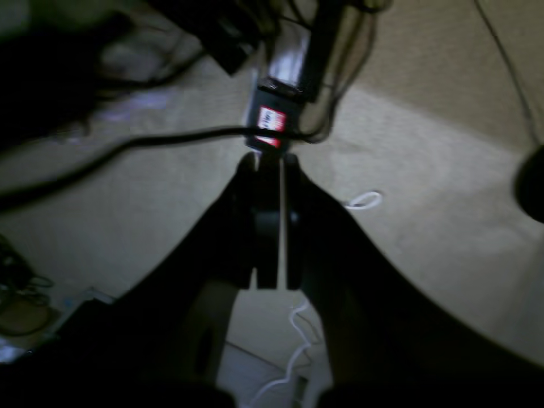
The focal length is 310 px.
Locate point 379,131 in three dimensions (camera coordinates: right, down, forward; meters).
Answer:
(0.106, -0.071, 0.305)

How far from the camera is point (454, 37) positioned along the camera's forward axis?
9.63 inches

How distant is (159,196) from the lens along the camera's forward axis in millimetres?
451

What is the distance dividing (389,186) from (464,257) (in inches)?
4.98

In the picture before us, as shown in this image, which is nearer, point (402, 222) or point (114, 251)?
point (402, 222)

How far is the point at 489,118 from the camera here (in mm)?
269

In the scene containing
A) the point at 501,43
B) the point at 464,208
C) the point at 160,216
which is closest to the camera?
the point at 501,43

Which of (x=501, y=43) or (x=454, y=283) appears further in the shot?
(x=454, y=283)

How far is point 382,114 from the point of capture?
0.295 meters

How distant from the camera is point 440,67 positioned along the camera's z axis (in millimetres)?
260

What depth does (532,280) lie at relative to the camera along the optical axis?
34.4 centimetres

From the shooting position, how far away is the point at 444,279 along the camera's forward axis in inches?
15.01

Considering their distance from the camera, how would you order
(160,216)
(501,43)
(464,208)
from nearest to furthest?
(501,43)
(464,208)
(160,216)

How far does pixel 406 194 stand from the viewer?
33.4 cm

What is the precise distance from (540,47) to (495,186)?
124mm

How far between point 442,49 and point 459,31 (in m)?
0.016

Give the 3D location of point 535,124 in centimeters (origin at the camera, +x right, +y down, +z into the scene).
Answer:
(22.6, -6.8, 26.0)

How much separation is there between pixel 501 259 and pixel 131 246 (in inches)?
21.23

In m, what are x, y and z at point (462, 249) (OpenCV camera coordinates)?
(0.216, 0.051, 0.349)

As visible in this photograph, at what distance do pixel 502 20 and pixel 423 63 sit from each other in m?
0.059

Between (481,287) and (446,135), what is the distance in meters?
0.206

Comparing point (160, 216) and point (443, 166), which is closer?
point (443, 166)

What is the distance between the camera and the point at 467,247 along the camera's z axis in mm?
346
